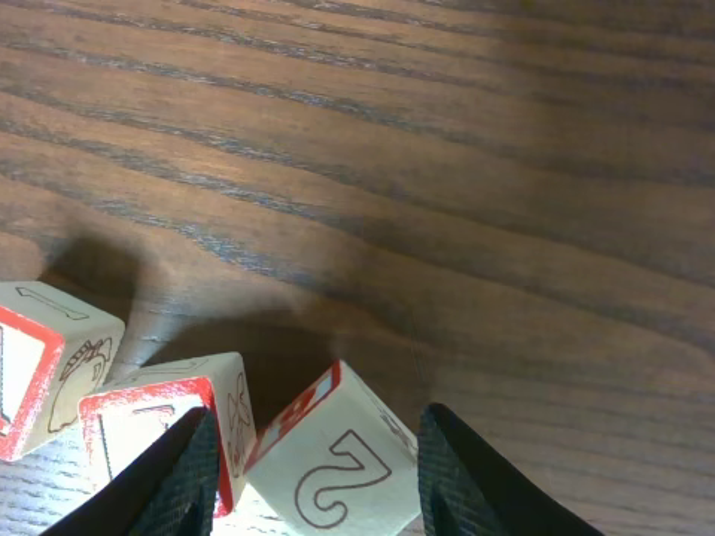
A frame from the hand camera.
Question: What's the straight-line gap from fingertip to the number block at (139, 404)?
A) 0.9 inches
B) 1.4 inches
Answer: B

